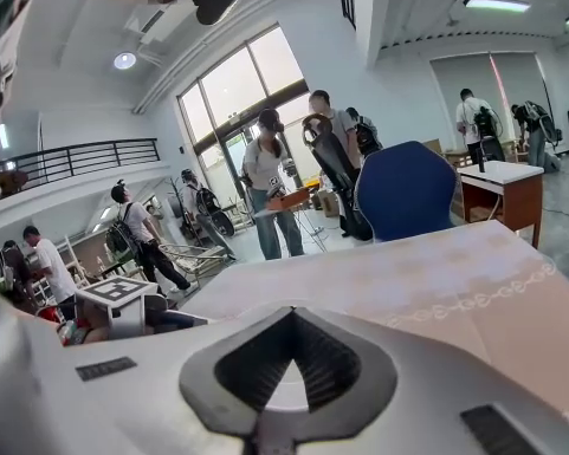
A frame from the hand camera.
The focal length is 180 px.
Q1. Can you measure the spot at pixel (182,158) to the spot at pixel (293,105)? In feet, please.
A1. The distance is about 10.5 feet.

Q2. The spot at pixel (240,67) and the spot at pixel (314,283): distance? In feet, please.
A2. Best guess: 16.2 feet.

Q3. what depth is the spot at pixel (182,158) at
In feet, please.
A3. It's 14.2 feet away.

Q4. What distance is the spot at pixel (240,67) from the camera at? In feet, please.
A4. Close to 10.7 feet.

Q5. Say which is nearer to the lens: the spot at pixel (293,105) or the spot at pixel (329,88).
A5. The spot at pixel (329,88) is closer.

Q6. If you stretched a string from the spot at pixel (388,78) straight to the spot at pixel (450,288), how long would it be? In feet, please.
A6. The distance is about 12.3 feet.

